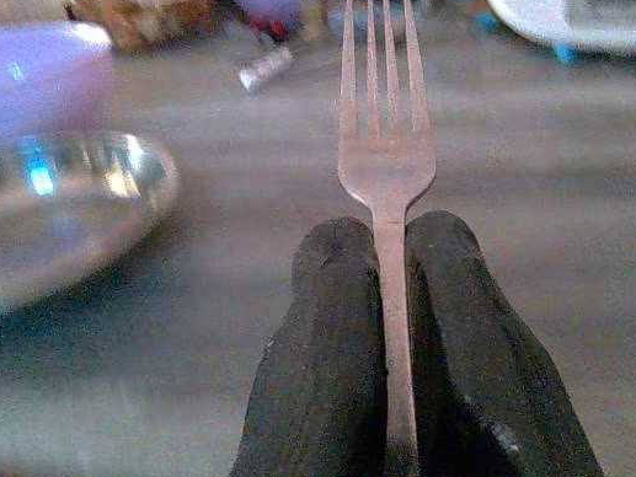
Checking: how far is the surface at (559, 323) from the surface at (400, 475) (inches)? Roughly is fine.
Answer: As the crow flies, the surface at (559, 323) to the surface at (400, 475) is 4 inches.
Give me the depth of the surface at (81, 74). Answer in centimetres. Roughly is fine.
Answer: In camera coordinates, the surface at (81, 74) has a depth of 30 centimetres.
